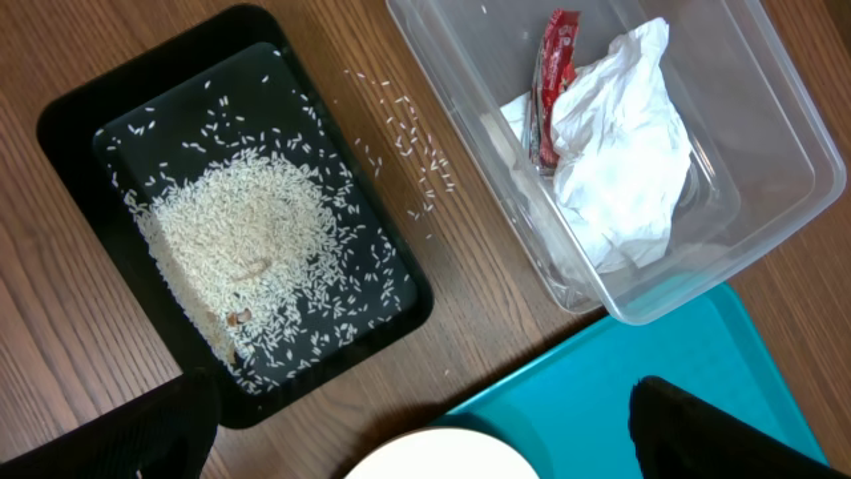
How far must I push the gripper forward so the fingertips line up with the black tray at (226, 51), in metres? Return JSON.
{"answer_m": 0.300}
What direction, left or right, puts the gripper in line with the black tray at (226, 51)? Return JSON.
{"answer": "left"}
